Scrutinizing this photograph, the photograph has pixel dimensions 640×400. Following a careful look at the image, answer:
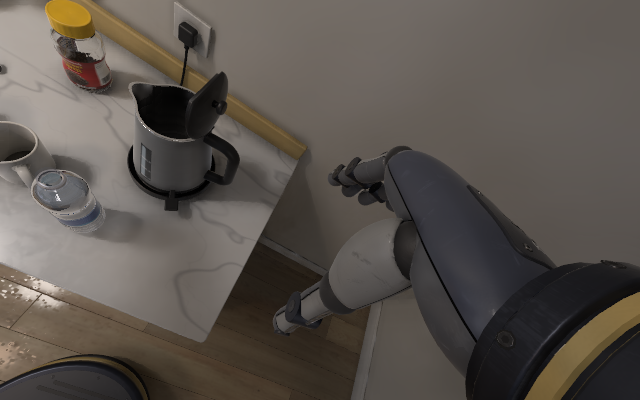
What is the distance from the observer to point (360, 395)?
1.431 meters

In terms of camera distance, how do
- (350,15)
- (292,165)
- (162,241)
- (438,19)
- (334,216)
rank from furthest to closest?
(334,216) → (292,165) → (162,241) → (350,15) → (438,19)

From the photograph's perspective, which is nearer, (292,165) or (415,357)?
(292,165)

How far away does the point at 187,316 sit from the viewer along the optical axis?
53.4 cm

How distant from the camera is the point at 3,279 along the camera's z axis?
1.015 metres

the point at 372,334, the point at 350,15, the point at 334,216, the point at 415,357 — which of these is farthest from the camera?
the point at 372,334

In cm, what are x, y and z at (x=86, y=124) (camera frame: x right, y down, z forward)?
(-51.7, -16.7, 57.1)

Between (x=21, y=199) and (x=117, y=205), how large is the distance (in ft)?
0.467

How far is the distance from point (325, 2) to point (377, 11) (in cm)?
9.4

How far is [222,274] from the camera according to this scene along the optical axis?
0.593m

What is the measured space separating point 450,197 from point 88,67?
0.753 m

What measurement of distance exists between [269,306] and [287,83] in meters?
1.224

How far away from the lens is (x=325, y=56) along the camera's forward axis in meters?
0.537

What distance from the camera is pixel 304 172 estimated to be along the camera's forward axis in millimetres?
878

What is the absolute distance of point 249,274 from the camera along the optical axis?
1.459m

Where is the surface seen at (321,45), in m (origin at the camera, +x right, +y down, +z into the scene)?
(0.003, -0.312, 0.522)

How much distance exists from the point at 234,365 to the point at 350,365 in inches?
27.01

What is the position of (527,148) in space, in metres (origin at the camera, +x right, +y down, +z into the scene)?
(0.443, -0.110, 0.552)

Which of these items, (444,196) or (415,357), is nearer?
(444,196)

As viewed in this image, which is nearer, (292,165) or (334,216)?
(292,165)

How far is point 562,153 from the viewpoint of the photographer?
1.757ft

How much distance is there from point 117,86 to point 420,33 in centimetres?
69.5

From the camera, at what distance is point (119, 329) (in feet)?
3.680
